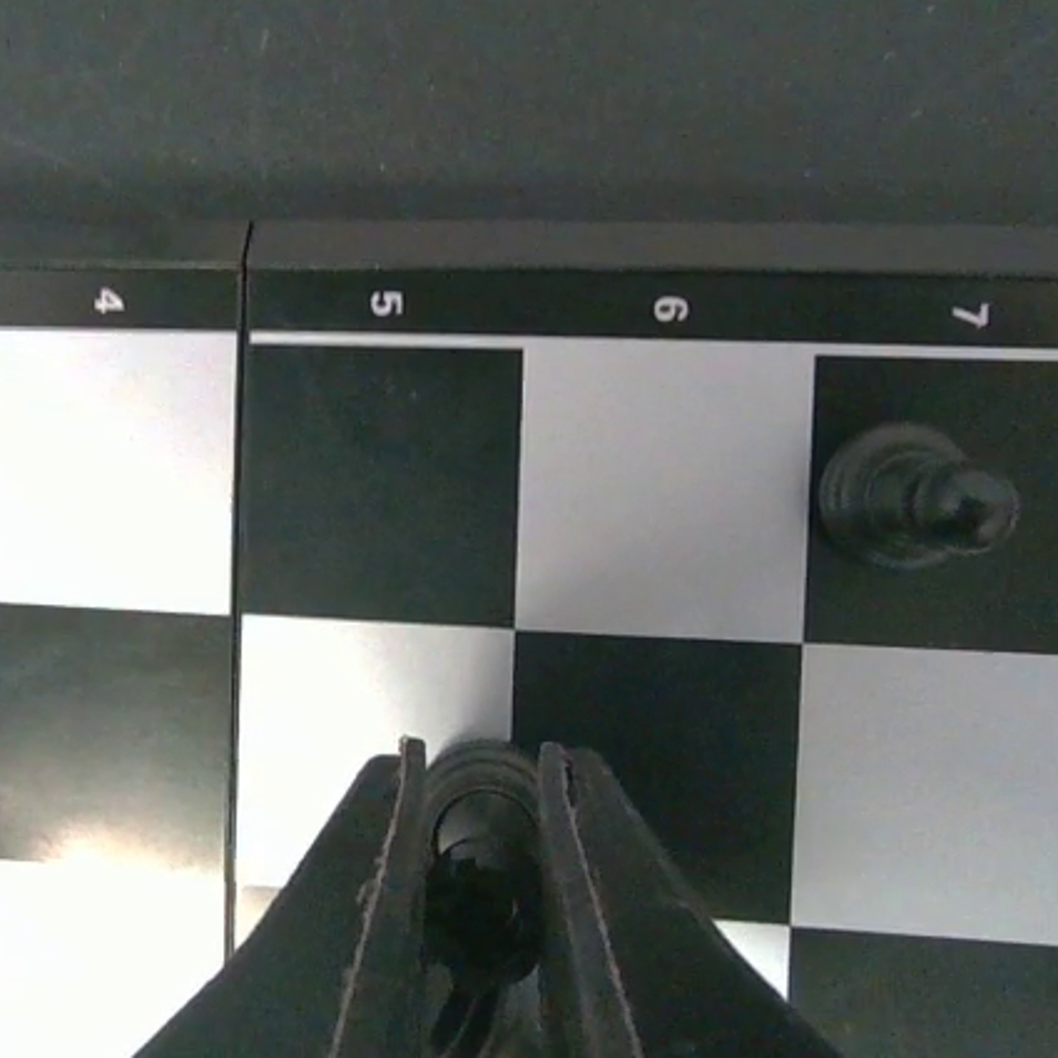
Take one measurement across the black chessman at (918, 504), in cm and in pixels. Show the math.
Physical span ≈ 1.5 cm
Edge pixels: (918, 426), (918, 568)
Span in the image = 568 - 426 = 142 px
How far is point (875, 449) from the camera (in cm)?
10.1
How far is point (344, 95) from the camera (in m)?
0.13
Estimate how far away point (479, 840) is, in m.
0.08
